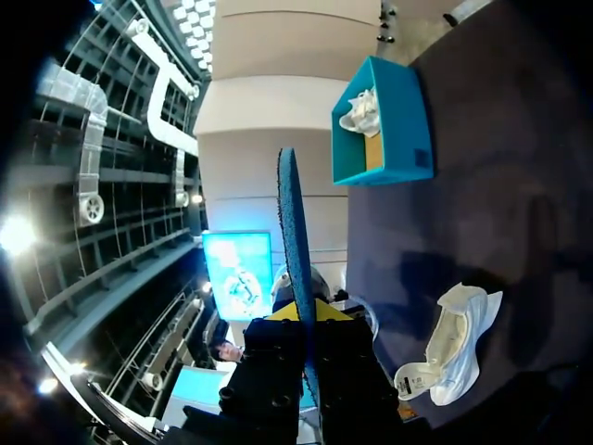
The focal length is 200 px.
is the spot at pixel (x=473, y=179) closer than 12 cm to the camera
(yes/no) no
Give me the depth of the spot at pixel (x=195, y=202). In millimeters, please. 5907
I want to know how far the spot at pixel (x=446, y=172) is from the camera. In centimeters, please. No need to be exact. 33
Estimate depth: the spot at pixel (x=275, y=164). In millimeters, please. 1711
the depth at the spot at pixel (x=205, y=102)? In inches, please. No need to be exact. 55
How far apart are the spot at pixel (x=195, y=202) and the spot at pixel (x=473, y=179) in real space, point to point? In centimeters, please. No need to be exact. 713
